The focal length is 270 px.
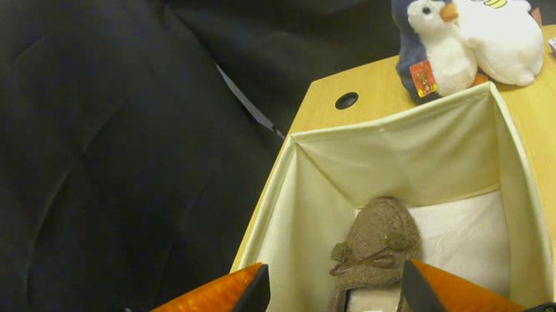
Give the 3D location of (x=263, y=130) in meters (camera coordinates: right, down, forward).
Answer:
(-0.055, -0.105, 0.986)

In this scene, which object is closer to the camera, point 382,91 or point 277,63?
point 382,91

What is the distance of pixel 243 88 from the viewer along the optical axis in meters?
0.955

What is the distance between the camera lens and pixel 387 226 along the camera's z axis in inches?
10.14

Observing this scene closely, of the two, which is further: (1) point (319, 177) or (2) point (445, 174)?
(1) point (319, 177)

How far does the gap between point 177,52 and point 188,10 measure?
0.158 metres

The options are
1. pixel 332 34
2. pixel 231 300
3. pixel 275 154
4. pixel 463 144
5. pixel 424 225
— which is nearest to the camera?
pixel 231 300

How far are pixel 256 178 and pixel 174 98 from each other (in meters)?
0.417

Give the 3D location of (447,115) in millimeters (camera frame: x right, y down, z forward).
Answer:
(130, -38, 184)

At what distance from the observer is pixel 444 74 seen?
0.316 metres

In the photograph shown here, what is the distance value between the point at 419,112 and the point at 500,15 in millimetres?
270

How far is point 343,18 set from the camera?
1.881 feet

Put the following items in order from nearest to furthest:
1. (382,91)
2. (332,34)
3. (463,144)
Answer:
(463,144) < (382,91) < (332,34)

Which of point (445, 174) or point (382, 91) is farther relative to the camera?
point (382, 91)

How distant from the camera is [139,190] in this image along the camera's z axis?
721 mm

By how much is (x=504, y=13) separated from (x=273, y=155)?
87.3cm

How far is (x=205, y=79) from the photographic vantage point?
2.770ft

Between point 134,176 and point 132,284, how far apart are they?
377 mm

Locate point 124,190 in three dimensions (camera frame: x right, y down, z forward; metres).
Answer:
(-0.440, 0.106, 0.689)

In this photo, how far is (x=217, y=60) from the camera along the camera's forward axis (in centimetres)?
87.8

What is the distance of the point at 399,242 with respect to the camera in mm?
237

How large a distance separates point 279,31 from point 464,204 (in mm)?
664

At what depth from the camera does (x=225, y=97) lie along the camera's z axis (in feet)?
2.924
